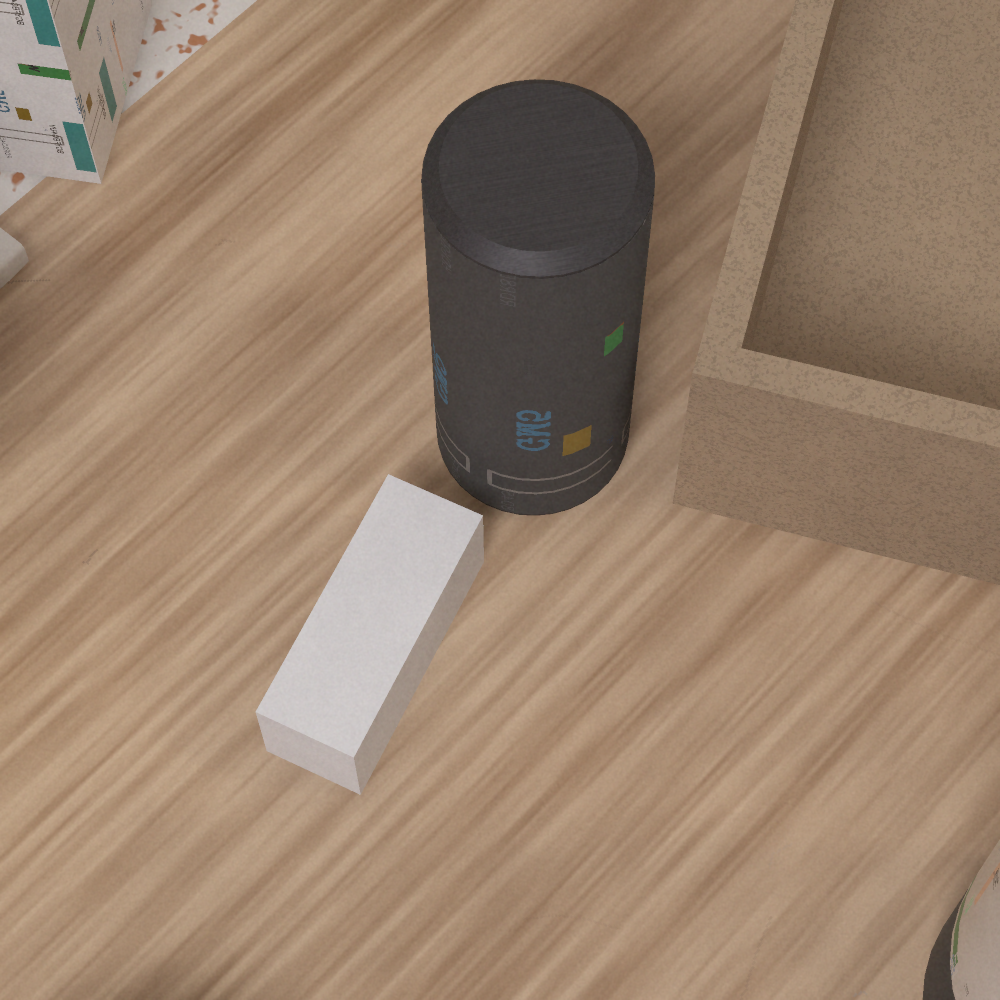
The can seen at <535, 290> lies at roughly 517 mm from the camera.
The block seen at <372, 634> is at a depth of 584 mm.
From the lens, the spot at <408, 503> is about 599 mm away.
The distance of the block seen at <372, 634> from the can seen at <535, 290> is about 112 mm.
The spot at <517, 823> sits 593 mm from the camera.
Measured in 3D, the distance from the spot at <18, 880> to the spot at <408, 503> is 138 mm.
